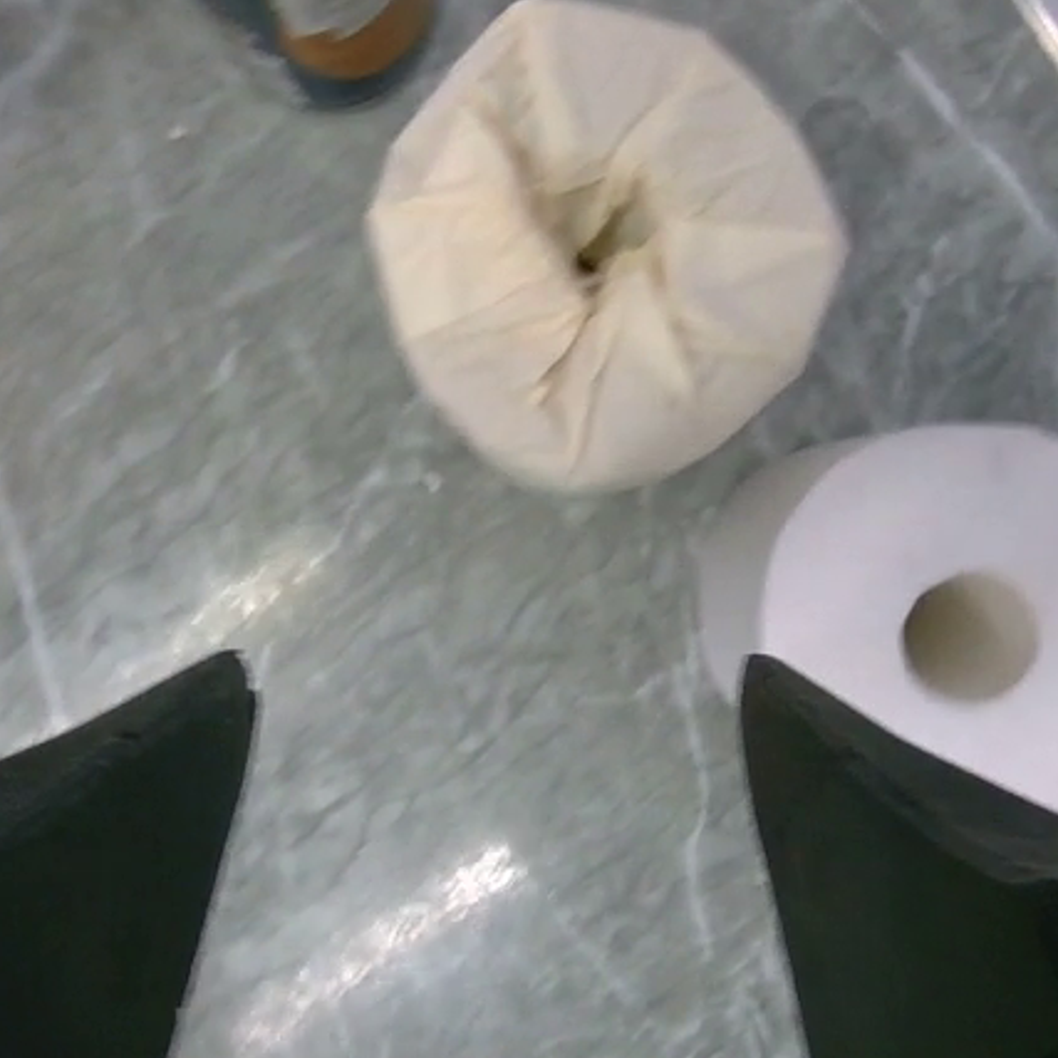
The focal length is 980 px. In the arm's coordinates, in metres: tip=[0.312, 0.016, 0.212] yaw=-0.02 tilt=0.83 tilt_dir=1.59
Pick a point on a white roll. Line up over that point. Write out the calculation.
White roll: pixel (967, 578)
Going straight down, the gripper lands at: (543, 584)
Error right in the image ≈ 0.115 m
Error up in the image ≈ 0.009 m
Image right, in the arm's axes = (cos(yaw), sin(yaw)) = (cos(-0.02), sin(-0.02)) = (1.000, -0.020)
Image up, in the arm's axes = (-sin(yaw), cos(yaw)) = (0.020, 1.000)
Move = error right × image right + error up × image up = 0.115 × (1.000, -0.020) + 0.009 × (0.020, 1.000) = (0.115, 0.007) m
Goal = tip + move = (0.312, 0.016) + (0.115, 0.007) = (0.427, 0.023) m
Length of the move = √(0.115² + 0.007²) = 0.115 m
Lined up already (within 0.02 m)? 0.115 ≥ 0.02, so no
